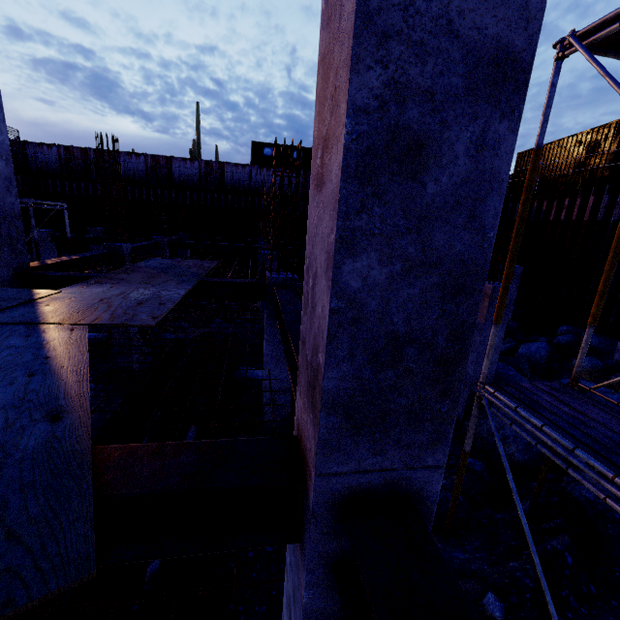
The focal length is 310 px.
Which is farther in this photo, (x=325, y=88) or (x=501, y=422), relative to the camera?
(x=501, y=422)

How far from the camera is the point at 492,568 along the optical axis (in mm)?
4113

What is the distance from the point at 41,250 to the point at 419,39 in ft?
59.5

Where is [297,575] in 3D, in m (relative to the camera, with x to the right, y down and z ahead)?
(-0.07, 1.43, 1.67)

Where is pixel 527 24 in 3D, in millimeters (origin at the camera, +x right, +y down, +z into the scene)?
(677, -888, 965)

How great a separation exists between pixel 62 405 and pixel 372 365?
186cm

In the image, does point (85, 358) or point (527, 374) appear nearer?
point (85, 358)

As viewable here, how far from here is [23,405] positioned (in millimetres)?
1818

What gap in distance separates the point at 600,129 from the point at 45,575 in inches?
757

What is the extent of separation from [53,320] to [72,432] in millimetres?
2140

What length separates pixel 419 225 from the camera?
108 cm

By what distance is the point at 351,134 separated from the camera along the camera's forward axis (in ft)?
3.16

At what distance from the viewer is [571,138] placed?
555 inches

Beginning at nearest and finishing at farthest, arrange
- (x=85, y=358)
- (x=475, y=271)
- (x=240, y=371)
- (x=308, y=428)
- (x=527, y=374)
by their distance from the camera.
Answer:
(x=475, y=271) < (x=308, y=428) < (x=85, y=358) < (x=240, y=371) < (x=527, y=374)

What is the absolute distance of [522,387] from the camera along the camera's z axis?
170 inches

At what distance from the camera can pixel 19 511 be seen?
46.6 inches

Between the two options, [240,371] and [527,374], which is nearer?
[240,371]

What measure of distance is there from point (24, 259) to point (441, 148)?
7357 mm

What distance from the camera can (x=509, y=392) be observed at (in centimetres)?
413

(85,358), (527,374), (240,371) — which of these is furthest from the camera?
(527,374)

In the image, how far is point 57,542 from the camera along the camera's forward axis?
1.08 metres

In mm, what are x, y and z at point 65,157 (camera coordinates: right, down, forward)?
(-18309, -11420, 23203)

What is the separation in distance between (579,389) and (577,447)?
188 cm
